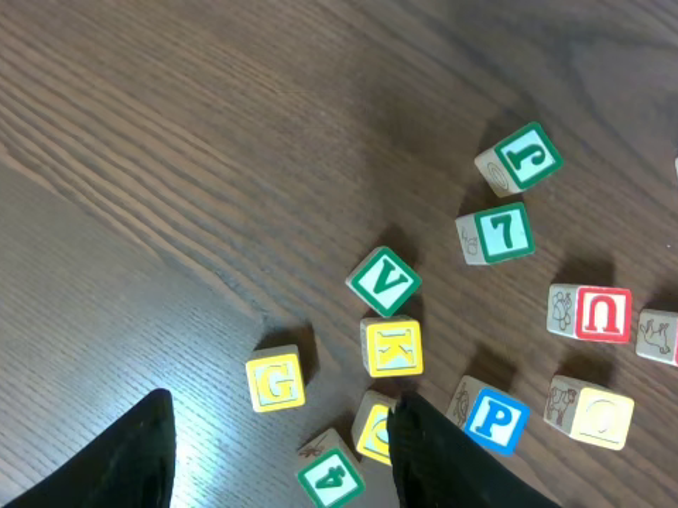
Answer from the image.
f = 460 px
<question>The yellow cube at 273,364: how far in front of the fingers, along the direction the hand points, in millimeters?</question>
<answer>Looks like 136 mm.</answer>
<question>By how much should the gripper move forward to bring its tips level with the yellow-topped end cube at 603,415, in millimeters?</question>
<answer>Approx. 117 mm.</answer>
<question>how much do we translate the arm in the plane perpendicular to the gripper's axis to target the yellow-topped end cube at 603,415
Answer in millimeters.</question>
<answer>It needs 182 mm to the right and 119 mm down.</answer>
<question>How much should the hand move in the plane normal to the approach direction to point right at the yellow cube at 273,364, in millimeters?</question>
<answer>To line the gripper up with the yellow cube at 273,364 in its own frame, it should move 2 mm to the left and 99 mm down.</answer>
